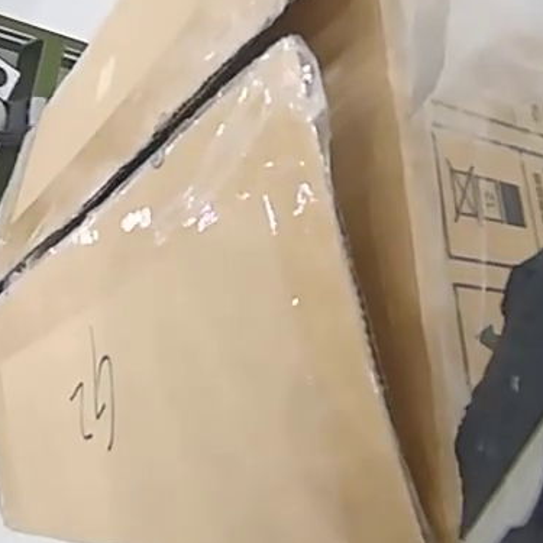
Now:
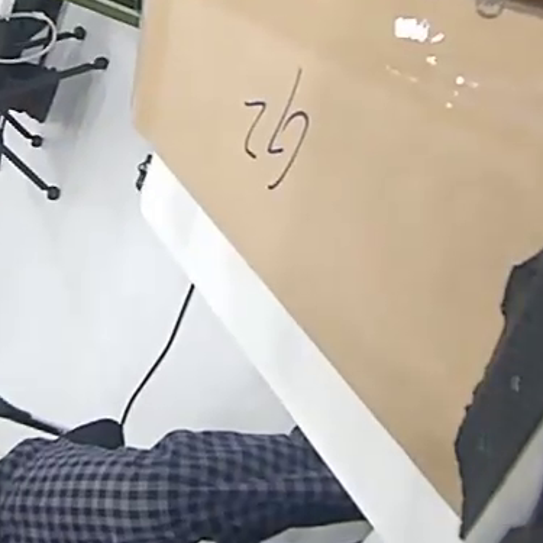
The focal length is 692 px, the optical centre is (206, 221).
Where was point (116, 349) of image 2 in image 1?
out of view
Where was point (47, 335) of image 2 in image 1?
out of view
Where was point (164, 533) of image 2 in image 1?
out of view
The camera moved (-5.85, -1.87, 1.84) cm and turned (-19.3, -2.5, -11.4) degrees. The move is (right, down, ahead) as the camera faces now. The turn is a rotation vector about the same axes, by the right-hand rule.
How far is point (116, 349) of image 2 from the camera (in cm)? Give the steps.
Same point in image 1: out of view, so can't triangulate
Estimated depth ≈ 202.1 cm
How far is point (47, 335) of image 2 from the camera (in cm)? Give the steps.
Same point in image 1: out of view, so can't triangulate
Estimated depth ≈ 249.4 cm
